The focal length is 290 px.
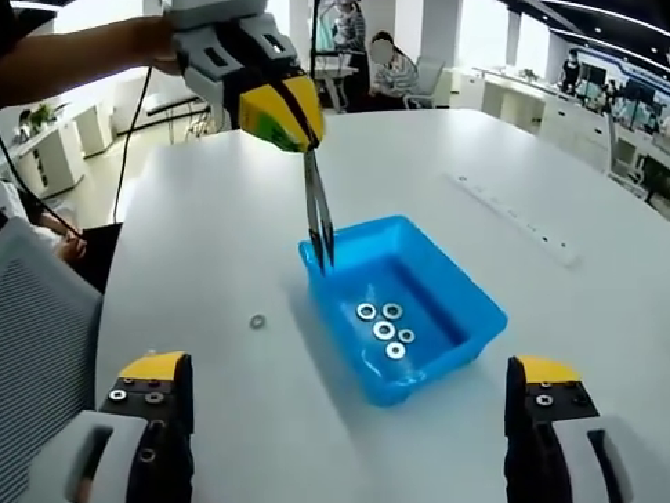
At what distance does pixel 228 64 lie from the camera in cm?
14.4

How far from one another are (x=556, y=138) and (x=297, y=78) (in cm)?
263.3

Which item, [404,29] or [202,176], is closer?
[202,176]

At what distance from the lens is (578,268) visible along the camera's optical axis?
12.07 inches

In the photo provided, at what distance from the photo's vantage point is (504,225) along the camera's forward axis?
0.385 meters

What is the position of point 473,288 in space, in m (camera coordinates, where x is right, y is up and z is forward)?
(0.118, -0.033, 0.231)

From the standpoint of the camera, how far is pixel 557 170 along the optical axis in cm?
56.5

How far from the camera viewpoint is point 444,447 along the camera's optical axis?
17.4 cm

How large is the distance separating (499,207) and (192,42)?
0.469 m

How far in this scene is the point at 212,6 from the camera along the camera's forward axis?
0.132m

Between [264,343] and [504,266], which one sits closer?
[264,343]

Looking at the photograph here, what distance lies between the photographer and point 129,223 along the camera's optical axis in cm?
39.6

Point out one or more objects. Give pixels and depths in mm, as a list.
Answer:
- container (441, 368): 178 mm
- tweezers (319, 202): 184 mm

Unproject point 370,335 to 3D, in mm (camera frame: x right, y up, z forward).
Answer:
(32, -76, 256)

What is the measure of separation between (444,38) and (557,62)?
9.780 ft

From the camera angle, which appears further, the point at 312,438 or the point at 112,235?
the point at 112,235

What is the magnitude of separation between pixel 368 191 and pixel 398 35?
4.360m

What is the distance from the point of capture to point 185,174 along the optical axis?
0.521m
